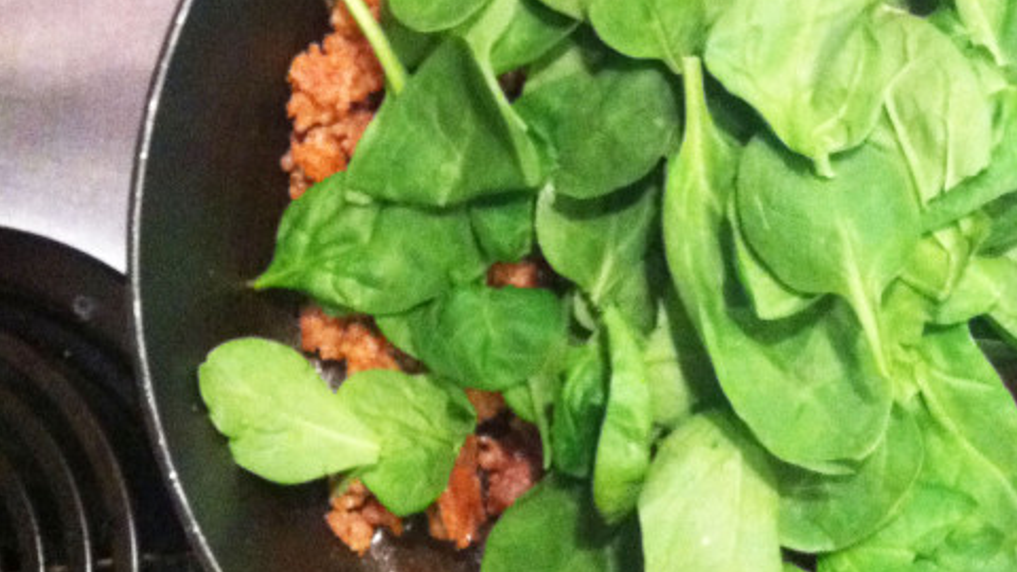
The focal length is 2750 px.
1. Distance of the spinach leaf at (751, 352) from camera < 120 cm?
yes
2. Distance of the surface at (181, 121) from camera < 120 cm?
yes
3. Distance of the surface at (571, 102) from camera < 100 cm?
yes
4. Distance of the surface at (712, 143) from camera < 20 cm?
no
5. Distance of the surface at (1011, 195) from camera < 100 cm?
yes
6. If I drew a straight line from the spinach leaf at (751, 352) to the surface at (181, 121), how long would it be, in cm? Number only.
14.3
